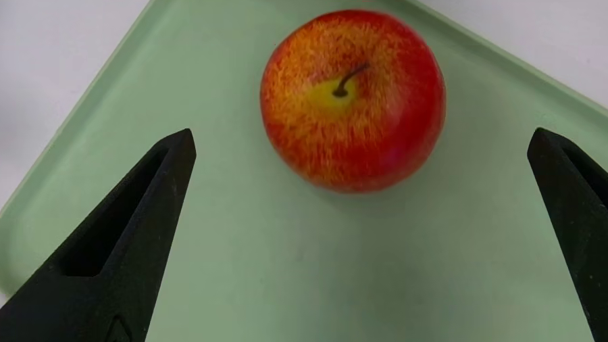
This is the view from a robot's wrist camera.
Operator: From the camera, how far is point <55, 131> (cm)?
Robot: Approx. 28.5 cm
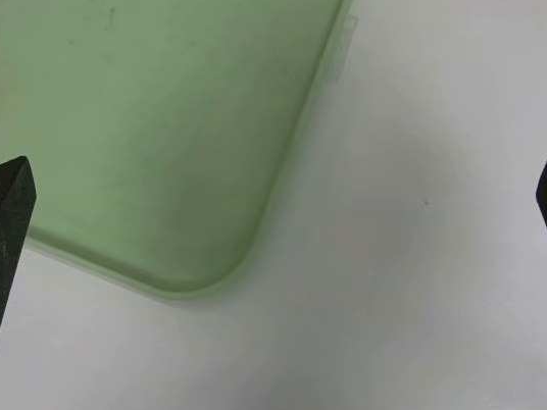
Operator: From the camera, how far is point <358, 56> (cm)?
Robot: Approx. 28.7 cm
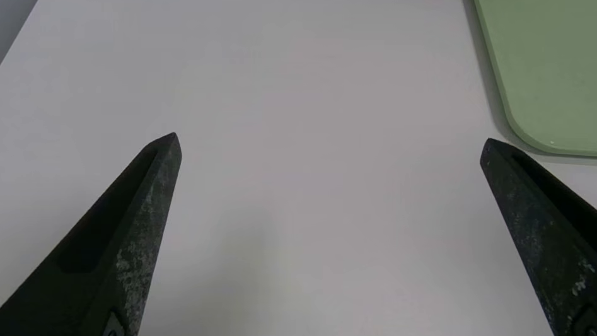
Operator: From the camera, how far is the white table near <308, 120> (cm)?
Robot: Approx. 32.6 cm
